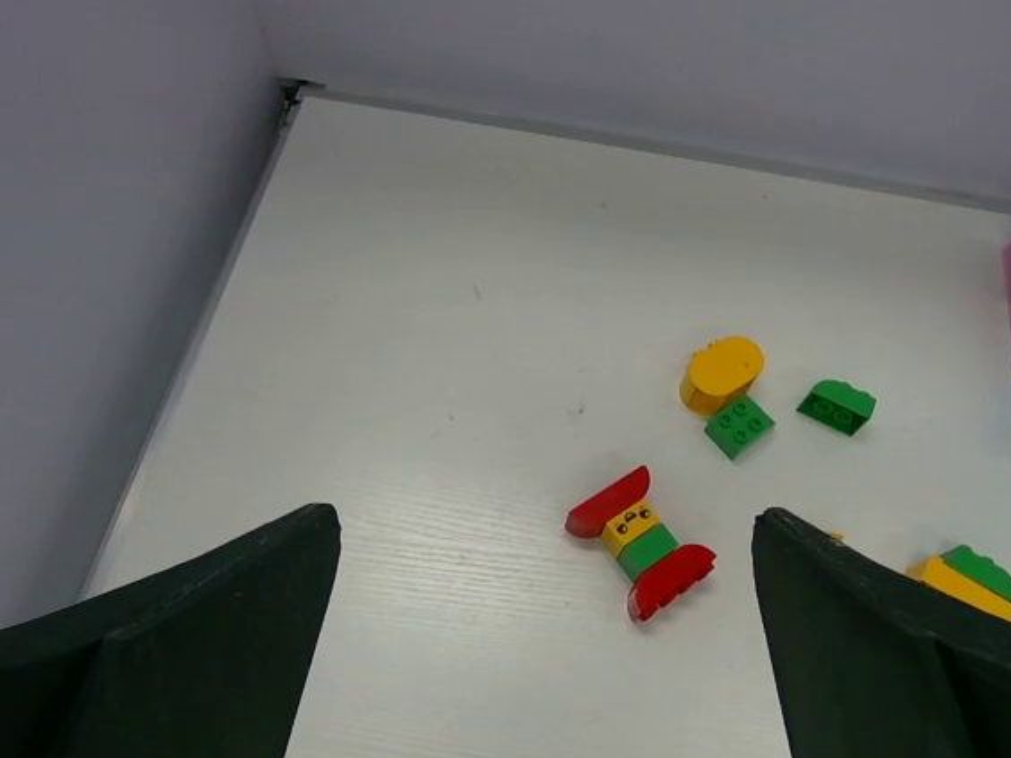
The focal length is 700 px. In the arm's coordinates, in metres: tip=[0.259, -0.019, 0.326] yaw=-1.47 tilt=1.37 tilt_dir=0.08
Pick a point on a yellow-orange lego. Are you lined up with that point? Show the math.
Yellow-orange lego: pixel (723, 371)
Where the gripper would land if it went straight down: (504, 706)
Error right in the picture ≈ 0.149 m
Error up in the picture ≈ 0.229 m
Picture right, in the arm's axes = (cos(yaw), sin(yaw)) = (cos(-1.47), sin(-1.47)) = (0.101, -0.995)
Picture up, in the arm's axes = (-sin(yaw), cos(yaw)) = (0.995, 0.101)
Move = error right · picture right + error up · picture up = 0.149 · (0.101, -0.995) + 0.229 · (0.995, 0.101) = (0.243, -0.125) m
Target = tip + move = (0.259, -0.019) + (0.243, -0.125) = (0.502, -0.144) m
Distance to move = √(0.243² + (-0.125)²) = 0.273 m
Lined up (within 0.02 m)? 0.273 ≥ 0.02, so no
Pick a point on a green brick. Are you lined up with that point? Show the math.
Green brick: pixel (655, 545)
Where the gripper would land if it went straight down: (504, 706)
Error right in the picture ≈ 0.091 m
Error up in the picture ≈ 0.095 m
Picture right, in the arm's axes = (cos(yaw), sin(yaw)) = (cos(-1.47), sin(-1.47)) = (0.101, -0.995)
Picture up, in the arm's axes = (-sin(yaw), cos(yaw)) = (0.995, 0.101)
Move = error right · picture right + error up · picture up = 0.091 · (0.101, -0.995) + 0.095 · (0.995, 0.101) = (0.104, -0.081) m
Target = tip + move = (0.259, -0.019) + (0.104, -0.081) = (0.363, -0.100) m
Distance to move = √(0.104² + (-0.081)²) = 0.132 m
Lined up (within 0.02 m)? 0.132 ≥ 0.02, so no
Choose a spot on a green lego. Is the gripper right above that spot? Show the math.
Green lego: pixel (843, 407)
Where the gripper would land if it went straight down: (504, 706)
Error right in the picture ≈ 0.238 m
Error up in the picture ≈ 0.206 m
Picture right, in the arm's axes = (cos(yaw), sin(yaw)) = (cos(-1.47), sin(-1.47)) = (0.101, -0.995)
Picture up, in the arm's axes = (-sin(yaw), cos(yaw)) = (0.995, 0.101)
Move = error right · picture right + error up · picture up = 0.238 · (0.101, -0.995) + 0.206 · (0.995, 0.101) = (0.229, -0.216) m
Target = tip + move = (0.259, -0.019) + (0.229, -0.216) = (0.488, -0.235) m
Distance to move = √(0.229² + (-0.216)²) = 0.315 m
Lined up (within 0.02 m)? 0.315 ≥ 0.02, so no
